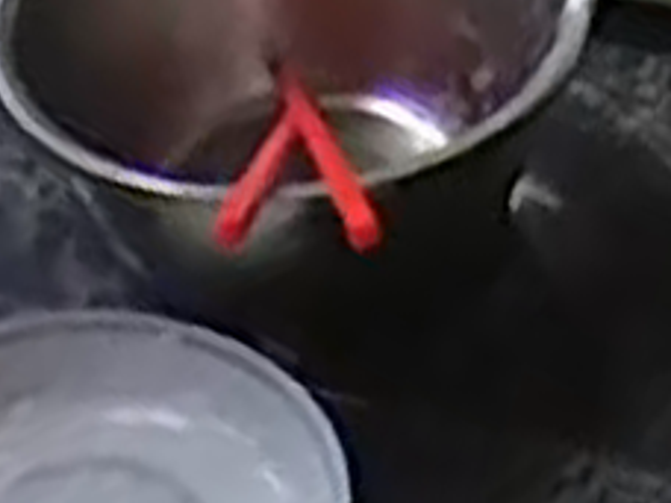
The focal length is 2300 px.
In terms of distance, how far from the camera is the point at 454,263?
69.4cm

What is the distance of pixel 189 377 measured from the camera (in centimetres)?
65.6

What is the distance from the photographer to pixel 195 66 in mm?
736

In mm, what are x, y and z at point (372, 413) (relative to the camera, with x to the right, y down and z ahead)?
(11, 46, 656)

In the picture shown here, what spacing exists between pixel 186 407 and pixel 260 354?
26mm

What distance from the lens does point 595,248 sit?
0.714 meters

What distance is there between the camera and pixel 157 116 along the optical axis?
729 mm

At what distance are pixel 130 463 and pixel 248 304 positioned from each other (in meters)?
0.061

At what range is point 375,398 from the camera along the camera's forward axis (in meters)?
0.658

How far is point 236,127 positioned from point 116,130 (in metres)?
0.044

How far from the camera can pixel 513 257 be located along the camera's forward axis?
0.703 m

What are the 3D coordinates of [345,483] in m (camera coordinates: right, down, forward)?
(0.003, 0.062, 0.615)

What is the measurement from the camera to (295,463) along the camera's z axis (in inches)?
24.63

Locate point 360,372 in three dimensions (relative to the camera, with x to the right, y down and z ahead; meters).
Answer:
(0.007, 0.035, 0.663)

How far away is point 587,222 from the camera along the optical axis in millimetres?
718
